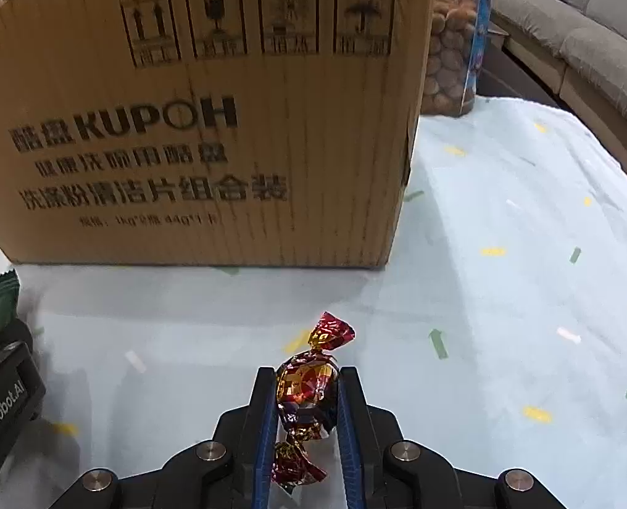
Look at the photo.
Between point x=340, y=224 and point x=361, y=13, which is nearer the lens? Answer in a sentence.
It looks like point x=361, y=13 is nearer.
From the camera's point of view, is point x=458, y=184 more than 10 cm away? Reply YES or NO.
YES
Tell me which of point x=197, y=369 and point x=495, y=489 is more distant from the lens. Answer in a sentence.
The more distant is point x=197, y=369.
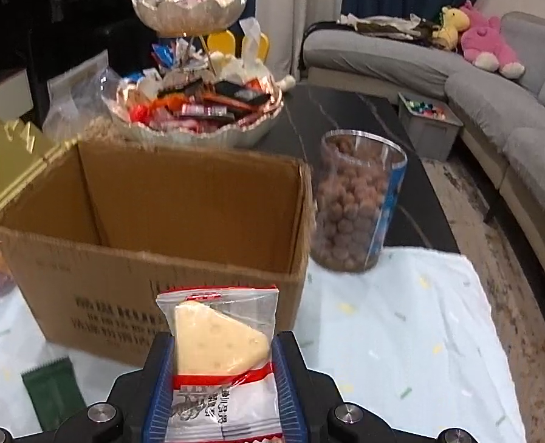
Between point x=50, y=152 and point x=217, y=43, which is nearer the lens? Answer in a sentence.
It looks like point x=50, y=152 is nearer.
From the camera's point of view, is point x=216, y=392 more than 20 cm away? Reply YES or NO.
NO
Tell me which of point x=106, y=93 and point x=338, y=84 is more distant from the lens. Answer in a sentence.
The more distant is point x=338, y=84.
